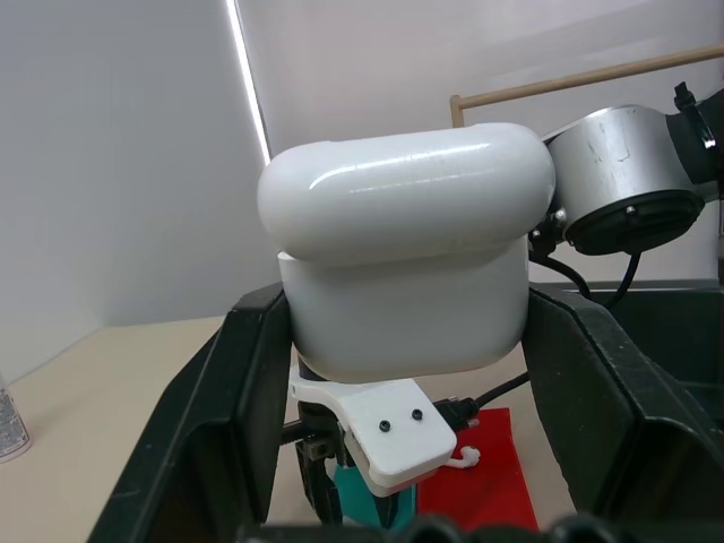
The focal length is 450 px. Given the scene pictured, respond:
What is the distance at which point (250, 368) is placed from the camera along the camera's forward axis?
0.067 meters

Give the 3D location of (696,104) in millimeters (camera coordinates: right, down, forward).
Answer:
(174, -88, 229)

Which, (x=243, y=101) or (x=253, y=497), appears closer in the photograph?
(x=253, y=497)

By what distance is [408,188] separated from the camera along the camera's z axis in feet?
0.237

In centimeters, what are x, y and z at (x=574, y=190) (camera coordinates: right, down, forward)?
(11.5, -4.5, 24.0)

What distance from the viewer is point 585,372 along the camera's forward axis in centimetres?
6.9

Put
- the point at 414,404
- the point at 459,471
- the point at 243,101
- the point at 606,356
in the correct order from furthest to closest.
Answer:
1. the point at 243,101
2. the point at 459,471
3. the point at 414,404
4. the point at 606,356

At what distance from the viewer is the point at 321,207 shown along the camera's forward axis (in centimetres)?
7.2

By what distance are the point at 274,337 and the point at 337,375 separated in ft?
0.062

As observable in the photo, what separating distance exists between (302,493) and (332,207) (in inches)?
11.76

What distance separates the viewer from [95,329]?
0.815 metres

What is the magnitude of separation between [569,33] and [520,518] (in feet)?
2.897

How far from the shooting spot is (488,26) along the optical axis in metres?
0.877

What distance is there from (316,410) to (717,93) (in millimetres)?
265

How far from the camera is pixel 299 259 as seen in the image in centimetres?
8.1

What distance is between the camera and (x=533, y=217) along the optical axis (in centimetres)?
7.7

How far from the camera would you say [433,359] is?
92 millimetres

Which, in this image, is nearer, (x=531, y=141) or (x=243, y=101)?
(x=531, y=141)

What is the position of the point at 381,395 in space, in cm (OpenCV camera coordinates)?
(1.0, 5.9, 21.7)

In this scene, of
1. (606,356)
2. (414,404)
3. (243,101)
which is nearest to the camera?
(606,356)

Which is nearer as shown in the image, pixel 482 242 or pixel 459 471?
pixel 482 242

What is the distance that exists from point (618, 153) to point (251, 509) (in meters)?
0.242

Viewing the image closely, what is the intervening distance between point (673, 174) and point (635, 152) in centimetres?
2.2
